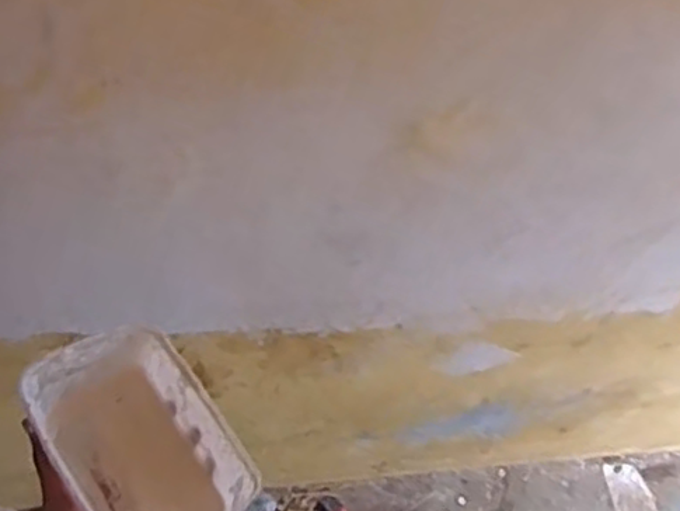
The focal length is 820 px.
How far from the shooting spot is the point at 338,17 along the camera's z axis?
2.018 ft

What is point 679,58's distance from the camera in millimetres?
765

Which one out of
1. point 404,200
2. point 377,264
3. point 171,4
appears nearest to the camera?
point 171,4

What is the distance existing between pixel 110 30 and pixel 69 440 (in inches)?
12.12

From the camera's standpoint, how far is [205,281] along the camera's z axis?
3.002ft

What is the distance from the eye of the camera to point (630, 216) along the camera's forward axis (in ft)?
3.20

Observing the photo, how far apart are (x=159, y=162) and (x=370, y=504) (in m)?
1.19

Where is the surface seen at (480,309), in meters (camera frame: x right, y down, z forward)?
(0.179, 0.072, 1.140)

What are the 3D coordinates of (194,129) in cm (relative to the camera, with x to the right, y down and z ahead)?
(-12.7, -10.7, 68.7)

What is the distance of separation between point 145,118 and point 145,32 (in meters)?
0.10

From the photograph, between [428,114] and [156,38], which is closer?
[156,38]

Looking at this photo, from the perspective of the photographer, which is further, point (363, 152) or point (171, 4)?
point (363, 152)

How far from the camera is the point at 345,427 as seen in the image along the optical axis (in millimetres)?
1480

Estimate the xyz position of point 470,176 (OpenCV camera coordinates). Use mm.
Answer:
(124, -79, 844)

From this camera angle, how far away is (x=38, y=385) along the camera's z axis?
58.7cm

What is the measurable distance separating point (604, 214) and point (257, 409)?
23.65 inches

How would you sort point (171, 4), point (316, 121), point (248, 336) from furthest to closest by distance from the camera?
point (248, 336) > point (316, 121) > point (171, 4)

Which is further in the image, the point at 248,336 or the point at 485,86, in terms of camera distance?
the point at 248,336

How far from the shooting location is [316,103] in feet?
2.28

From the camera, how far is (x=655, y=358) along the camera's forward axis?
1.44 m

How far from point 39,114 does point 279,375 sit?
0.65m

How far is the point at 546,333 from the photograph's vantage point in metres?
1.24

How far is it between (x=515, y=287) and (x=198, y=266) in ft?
1.39
